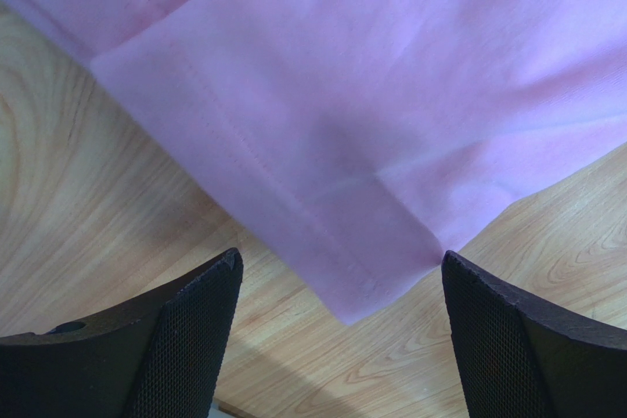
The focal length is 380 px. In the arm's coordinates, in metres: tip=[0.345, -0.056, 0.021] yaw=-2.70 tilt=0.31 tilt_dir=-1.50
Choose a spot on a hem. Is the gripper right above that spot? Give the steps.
Hem: pixel (297, 217)
Going straight down, the gripper lands at: (338, 245)
Gap right in the image ≈ -0.016 m
Gap up in the image ≈ 0.015 m
Image right, in the arm's axes = (cos(yaw), sin(yaw)) = (cos(-2.70), sin(-2.70)) = (-0.904, -0.427)
Image up, in the arm's axes = (-sin(yaw), cos(yaw)) = (0.427, -0.904)
Move = gap right × image right + gap up × image up = -0.016 × (-0.904, -0.427) + 0.015 × (0.427, -0.904) = (0.021, -0.007) m
New position = tip + move = (0.345, -0.056) + (0.021, -0.007) = (0.366, -0.063) m
Distance to move = √(0.021² + (-0.007)²) = 0.022 m
Lined up (within 0.02 m)? 0.022 ≥ 0.02, so no
